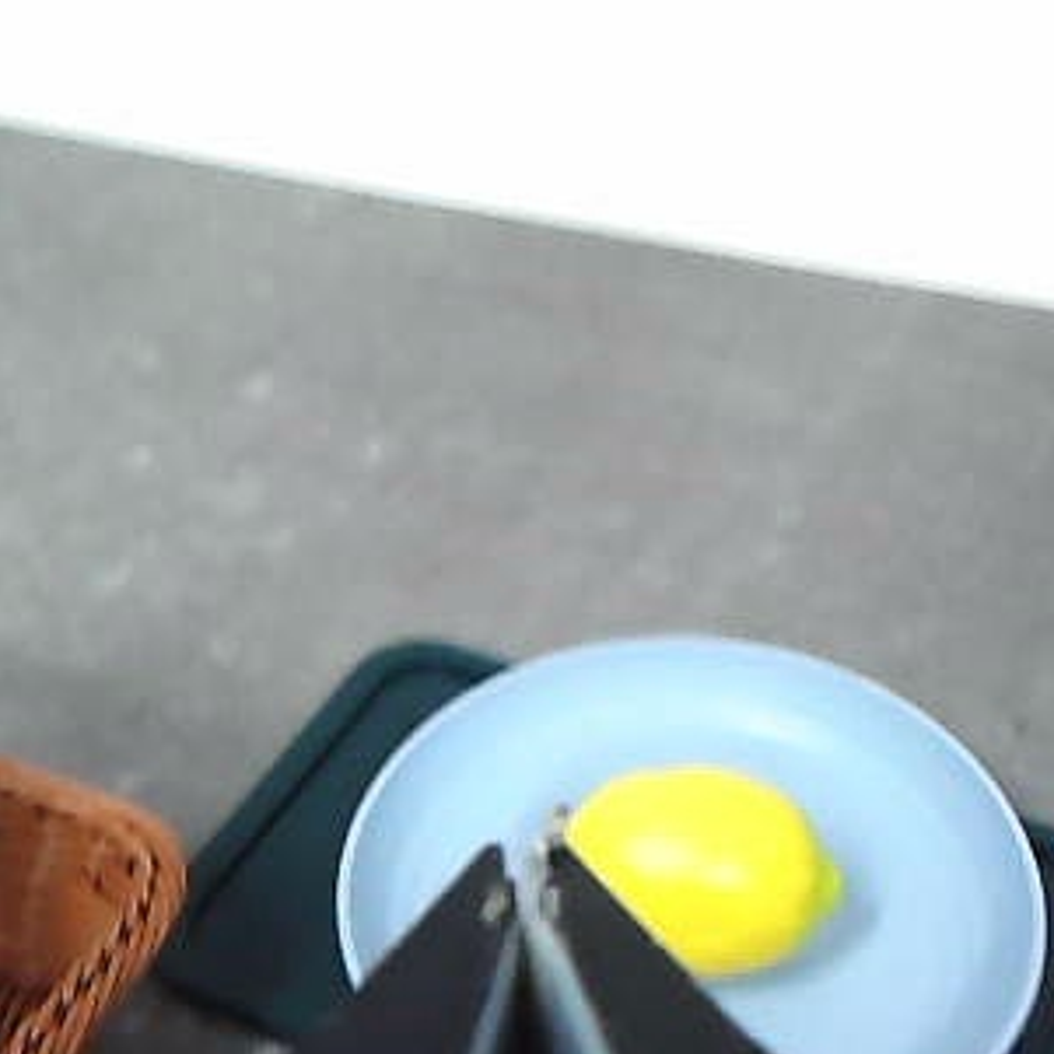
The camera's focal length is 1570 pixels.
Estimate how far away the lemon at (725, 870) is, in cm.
42.2
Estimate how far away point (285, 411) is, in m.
0.729
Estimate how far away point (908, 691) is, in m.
0.560
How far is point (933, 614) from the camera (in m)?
0.593
